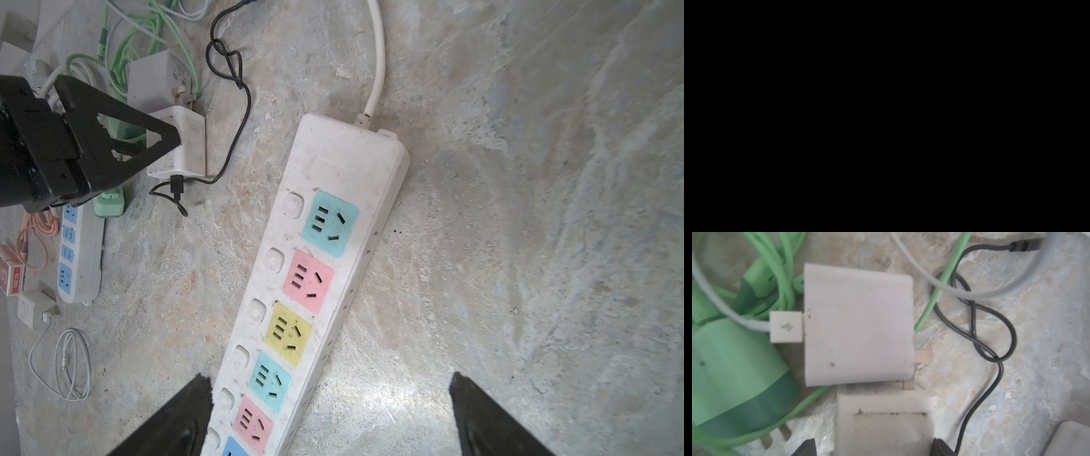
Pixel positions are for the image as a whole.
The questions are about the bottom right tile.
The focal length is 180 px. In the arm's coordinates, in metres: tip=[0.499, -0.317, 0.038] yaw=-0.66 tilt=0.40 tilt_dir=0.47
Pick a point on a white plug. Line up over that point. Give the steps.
White plug: at (884, 438)
Spot straight below the gripper: (872, 444)
Error right in the picture ~ 0.002 m
Error up in the picture ~ 0.013 m
Picture right, in the arm's axes = (cos(yaw), sin(yaw)) = (cos(-0.66), sin(-0.66)) = (0.790, -0.613)
Picture up, in the arm's axes = (-sin(yaw), cos(yaw)) = (0.613, 0.790)
Move = error right * picture right + error up * picture up = 0.002 * (0.790, -0.613) + 0.013 * (0.613, 0.790) = (0.010, 0.009) m
Target = tip + move = (0.499, -0.317) + (0.010, 0.009) = (0.509, -0.308) m
Distance to move = sqrt(0.010**2 + 0.009**2) = 0.013 m
Lined up already (within 0.02 m)? 0.013 < 0.02, so yes
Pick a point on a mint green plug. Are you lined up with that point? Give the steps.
Mint green plug: at (722, 370)
Spot straight below the gripper: (872, 444)
Error right in the picture ~ -0.063 m
Error up in the picture ~ 0.044 m
Picture right, in the arm's axes = (cos(yaw), sin(yaw)) = (cos(-0.66), sin(-0.66)) = (0.790, -0.613)
Picture up, in the arm's axes = (-sin(yaw), cos(yaw)) = (0.613, 0.790)
Move = error right * picture right + error up * picture up = -0.063 * (0.790, -0.613) + 0.044 * (0.613, 0.790) = (-0.023, 0.073) m
Target = tip + move = (0.499, -0.317) + (-0.023, 0.073) = (0.476, -0.244) m
Distance to move = sqrt((-0.023)**2 + 0.073**2) = 0.077 m
Lined up (within 0.02 m)? 0.077 >= 0.02, so no
